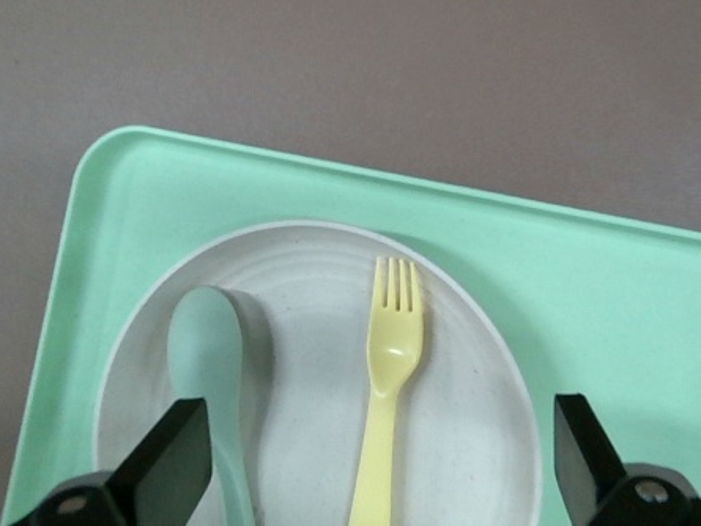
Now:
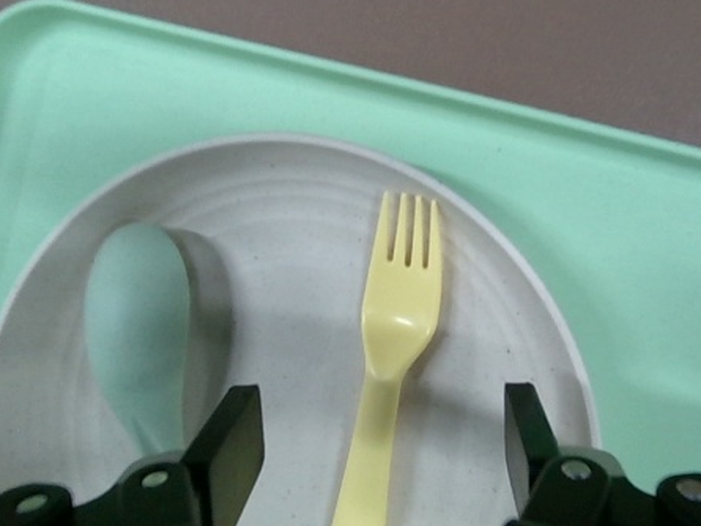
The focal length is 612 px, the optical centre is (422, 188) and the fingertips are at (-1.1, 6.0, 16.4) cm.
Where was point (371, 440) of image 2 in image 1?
[376, 442]
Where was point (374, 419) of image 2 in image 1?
[377, 426]
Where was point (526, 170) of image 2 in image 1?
[483, 235]
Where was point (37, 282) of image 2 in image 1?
[132, 334]
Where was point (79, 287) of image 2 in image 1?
[162, 336]
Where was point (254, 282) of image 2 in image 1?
[288, 326]
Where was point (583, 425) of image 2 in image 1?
[526, 423]
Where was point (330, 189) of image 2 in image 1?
[339, 256]
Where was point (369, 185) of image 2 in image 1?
[367, 252]
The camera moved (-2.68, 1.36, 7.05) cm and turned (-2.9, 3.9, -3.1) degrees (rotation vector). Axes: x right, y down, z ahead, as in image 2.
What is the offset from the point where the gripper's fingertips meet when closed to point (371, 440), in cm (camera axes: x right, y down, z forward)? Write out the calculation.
Same point in image 1: (376, 442)
Lens distortion: small
Corrected for the turn = (376, 442) rotated by (2.9, -3.9, 3.1) degrees = (322, 404)
Parallax in x = 322 - 371 = -49 px
Pixels from centre = 322 - 422 = -100 px
Depth = (focal length * move right - pixels from centre * move ahead) / parallax = (612 * (-2.68) - (-100) * 7.05) / (-49) = (-1640.16 - (-705)) / (-49) = -935.16 / (-49) = 19.1 cm
Right of the camera = (x - centre x) * depth / focal length = (371 - 422) * 19.1 / 612 = -1.6 cm
Down from the camera = (y - centre y) * depth / focal length = (440 - 188) * 19.1 / 612 = 7.9 cm
Offset = (right, down, depth) - fingertips = (-1.6, 7.9, 19.1) - (-1.1, 6.0, 16.4) = (-0.5, 1.9, 2.7) cm
Between the fingers? no
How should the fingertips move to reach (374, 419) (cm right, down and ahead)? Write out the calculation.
Same point in image 1: (377, 426)
Lens distortion: small
Corrected for the turn = (377, 426) rotated by (2.9, -3.9, 3.1) degrees = (324, 389)
Parallax in x = 324 - 374 = -50 px
Pixels from centre = 324 - 422 = -98 px
Depth = (focal length * move right - pixels from centre * move ahead) / parallax = (612 * (-2.68) - (-98) * 7.05) / (-50) = (-1640.16 - (-690.9)) / (-50) = -949.26 / (-50) = 19.0 cm
Right of the camera = (x - centre x) * depth / focal length = (374 - 422) * 19.0 / 612 = -1.5 cm
Down from the camera = (y - centre y) * depth / focal length = (419 - 188) * 19.0 / 612 = 7.2 cm
Offset = (right, down, depth) - fingertips = (-1.5, 7.2, 19.0) - (-1.1, 6.0, 16.4) = (-0.4, 1.2, 2.6) cm
Between the fingers? no
